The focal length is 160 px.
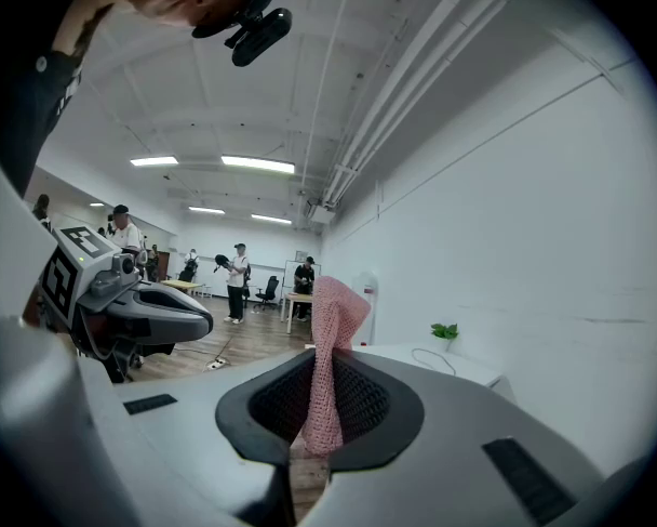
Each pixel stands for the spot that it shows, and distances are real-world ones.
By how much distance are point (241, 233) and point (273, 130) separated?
13.544 feet

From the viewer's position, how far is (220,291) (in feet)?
17.241

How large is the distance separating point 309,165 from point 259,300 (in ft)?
15.415

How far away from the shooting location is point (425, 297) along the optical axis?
121.7 cm

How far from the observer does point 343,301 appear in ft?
0.400

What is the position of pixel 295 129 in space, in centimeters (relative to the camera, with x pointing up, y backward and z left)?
(234.6, -238.4, 57.5)

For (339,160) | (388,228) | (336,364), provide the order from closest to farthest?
(336,364), (388,228), (339,160)

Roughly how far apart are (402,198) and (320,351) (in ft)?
6.623

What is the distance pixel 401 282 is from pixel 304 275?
2.708 metres

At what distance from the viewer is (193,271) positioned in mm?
3495

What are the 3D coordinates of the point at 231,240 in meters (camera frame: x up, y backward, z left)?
(0.851, -5.518, 3.563)

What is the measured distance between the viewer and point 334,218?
497.4cm

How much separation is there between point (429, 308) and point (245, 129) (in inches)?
149.96

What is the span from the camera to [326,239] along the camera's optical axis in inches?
215.44

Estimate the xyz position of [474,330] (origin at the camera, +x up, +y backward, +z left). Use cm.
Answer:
(-40.0, -74.7, -88.5)

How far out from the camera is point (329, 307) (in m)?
0.116

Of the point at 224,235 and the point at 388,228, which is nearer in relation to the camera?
the point at 388,228

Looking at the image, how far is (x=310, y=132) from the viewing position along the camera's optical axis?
1948 mm

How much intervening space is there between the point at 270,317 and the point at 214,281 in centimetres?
283.8

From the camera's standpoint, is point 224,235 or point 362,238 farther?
point 224,235

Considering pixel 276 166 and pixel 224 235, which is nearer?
pixel 276 166

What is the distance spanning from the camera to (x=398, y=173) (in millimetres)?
1868

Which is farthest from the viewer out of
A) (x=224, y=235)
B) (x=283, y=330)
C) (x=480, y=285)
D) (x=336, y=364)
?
(x=224, y=235)
